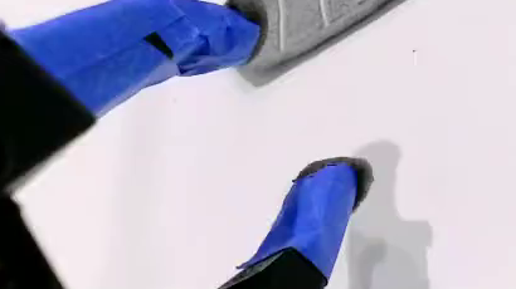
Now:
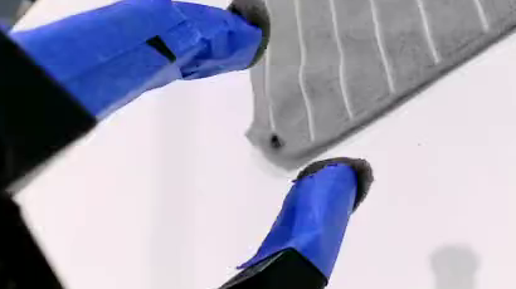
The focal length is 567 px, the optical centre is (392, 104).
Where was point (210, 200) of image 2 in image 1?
[178, 111]
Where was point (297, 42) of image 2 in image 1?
out of view
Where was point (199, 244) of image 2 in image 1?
[164, 160]
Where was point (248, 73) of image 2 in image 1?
out of view
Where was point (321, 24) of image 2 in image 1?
out of view
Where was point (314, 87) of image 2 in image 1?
out of view
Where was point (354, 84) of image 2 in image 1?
out of view
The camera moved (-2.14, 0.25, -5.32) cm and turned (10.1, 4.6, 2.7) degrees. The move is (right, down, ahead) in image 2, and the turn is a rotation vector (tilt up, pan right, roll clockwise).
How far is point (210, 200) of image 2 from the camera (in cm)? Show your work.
In image 1: (178, 111)
Lens distortion: small
Corrected for the turn = (178, 111) rotated by (-10.1, -4.6, -2.7) degrees = (122, 226)
Shift in x = 122 − 210 = -88 px
Pixels from centre = 122 − 392 = -270 px
Depth = (focal length × move right − pixels from centre × move ahead) / shift = (567 × (-2.14) − (-270) × (-5.32)) / (-88) = (-1213.38 − 1436.4) / (-88) = -2649.78 / (-88) = 30.1 cm
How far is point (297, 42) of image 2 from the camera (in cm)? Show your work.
In image 1: out of view, so can't triangulate
Depth ≈ 30.4 cm
